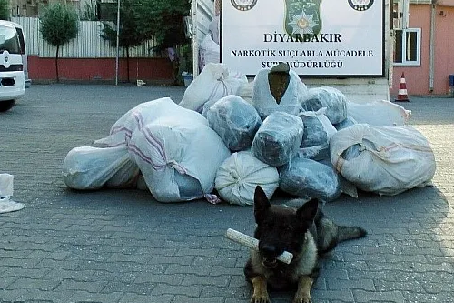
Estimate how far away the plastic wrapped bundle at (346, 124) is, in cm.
751.2
